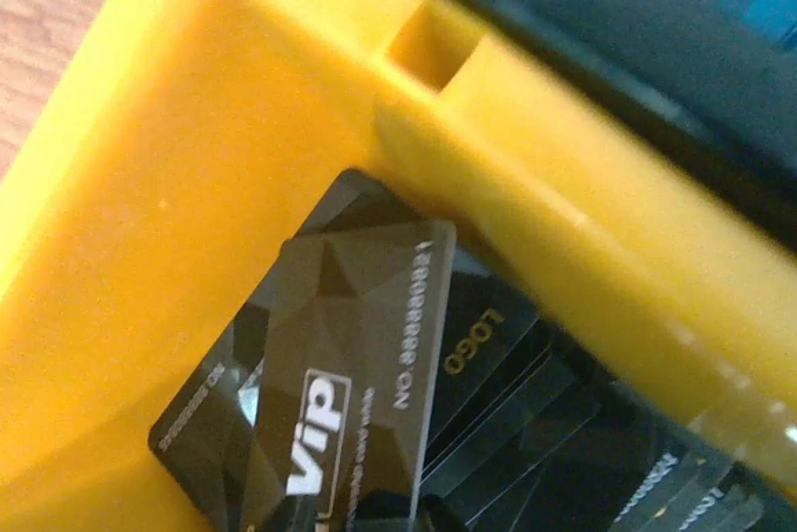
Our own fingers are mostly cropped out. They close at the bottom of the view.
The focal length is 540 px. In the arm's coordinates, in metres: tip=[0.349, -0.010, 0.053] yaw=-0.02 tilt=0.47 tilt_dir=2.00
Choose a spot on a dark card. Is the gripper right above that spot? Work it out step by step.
Dark card: at (350, 364)
Going straight down, the gripper lands at: (359, 529)
Offset right in the picture ≈ -0.001 m
Offset up in the picture ≈ 0.030 m
Picture right, in the arm's axes = (cos(yaw), sin(yaw)) = (cos(-0.02), sin(-0.02)) = (1.000, -0.020)
Picture up, in the arm's axes = (-sin(yaw), cos(yaw)) = (0.020, 1.000)
Move = offset right × picture right + offset up × picture up = -0.001 × (1.000, -0.020) + 0.030 × (0.020, 1.000) = (0.000, 0.030) m
Target = tip + move = (0.349, -0.010) + (0.000, 0.030) = (0.349, 0.020) m
Length of the move = √(0.000² + 0.030²) = 0.030 m
Lined up (within 0.02 m)? 0.030 ≥ 0.02, so no
